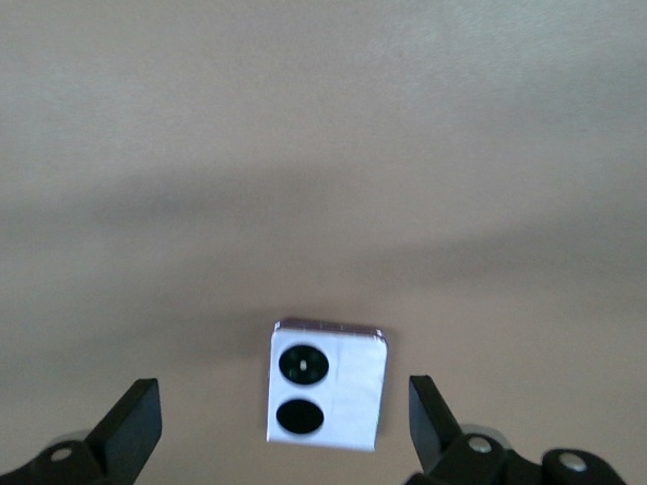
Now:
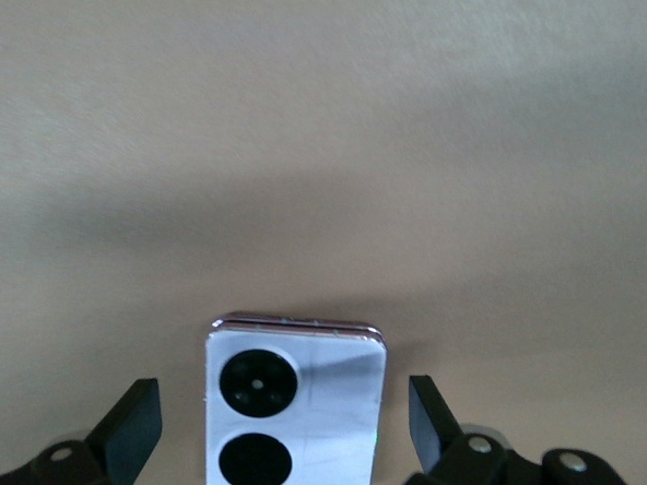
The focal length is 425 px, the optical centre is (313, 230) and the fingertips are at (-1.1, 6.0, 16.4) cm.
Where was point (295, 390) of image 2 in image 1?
[327, 371]
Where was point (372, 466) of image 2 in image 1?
[377, 424]
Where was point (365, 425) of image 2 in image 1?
[372, 396]
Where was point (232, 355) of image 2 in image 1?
[287, 347]
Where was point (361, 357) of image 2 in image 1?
[371, 351]
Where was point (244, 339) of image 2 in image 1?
[295, 337]
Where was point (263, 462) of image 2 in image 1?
[306, 417]
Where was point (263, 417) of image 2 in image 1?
[306, 387]
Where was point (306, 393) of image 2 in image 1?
[334, 373]
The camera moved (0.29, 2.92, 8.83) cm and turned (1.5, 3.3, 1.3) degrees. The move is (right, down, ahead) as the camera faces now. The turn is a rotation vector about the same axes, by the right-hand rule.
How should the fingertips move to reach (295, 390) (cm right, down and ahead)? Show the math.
In image 1: (327, 371)
Lens distortion: small
With the camera's turn undone = (327, 371) rotated by (-1.5, -3.3, -1.3) degrees = (306, 383)
Shift in x = 306 − 295 = 11 px
Pixels from centre = 306 − 313 = -7 px
Depth = (focal length × move right − pixels from centre × move ahead) / shift = (425 × 0.29 − (-7) × 8.83) / 11 = (123.25 − (-61.81)) / 11 = 185.06 / 11 = 16.8 cm
Right of the camera = (x − centre x) × depth / focal length = (295 − 313) × 16.8 / 425 = -0.7 cm
Down from the camera = (y − centre y) × depth / focal length = (390 − 230) × 16.8 / 425 = 6.3 cm
Offset = (right, down, depth) − fingertips = (-0.7, 6.3, 16.8) − (-1.1, 6.0, 16.4) = (0.4, 0.3, 0.4) cm
If I closed now, would that point be between the fingertips? yes
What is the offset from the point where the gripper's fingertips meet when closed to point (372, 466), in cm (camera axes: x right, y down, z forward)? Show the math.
In image 1: (377, 424)
Lens distortion: small
With the camera's turn undone = (377, 424) rotated by (-1.5, -3.3, -1.3) degrees = (357, 435)
Shift in y = 435 − 466 = -31 px
Pixels from centre = 435 − 230 = 205 px
Depth = (focal length × move down − pixels from centre × move ahead) / shift = (425 × 2.92 − 205 × 8.83) / (-31) = (1241 − 1810.15) / (-31) = -569.15 / (-31) = 18.4 cm
Right of the camera ≈ 2.6 cm
Down from the camera ≈ 10.4 cm
Offset = (right, down, depth) − fingertips = (2.6, 10.4, 18.4) − (-1.1, 6.0, 16.4) = (3.7, 4.4, 2.0) cm
If I closed now, would that point be between the fingertips? no
